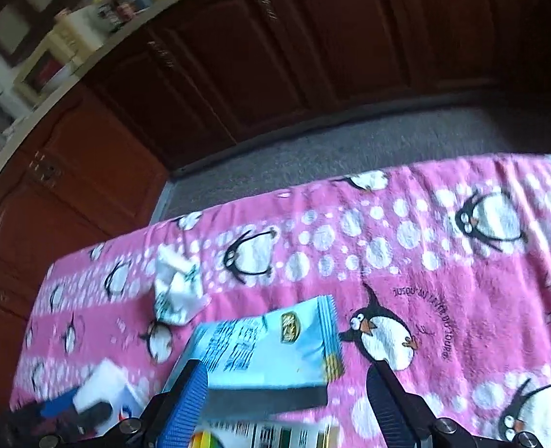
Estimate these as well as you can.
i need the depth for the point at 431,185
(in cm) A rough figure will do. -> ~21cm
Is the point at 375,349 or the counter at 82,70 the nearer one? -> The point at 375,349
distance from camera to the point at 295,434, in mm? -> ~124mm
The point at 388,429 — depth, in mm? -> ~75mm
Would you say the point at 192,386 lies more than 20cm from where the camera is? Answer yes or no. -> No
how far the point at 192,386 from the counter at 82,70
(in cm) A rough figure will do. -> ~134cm
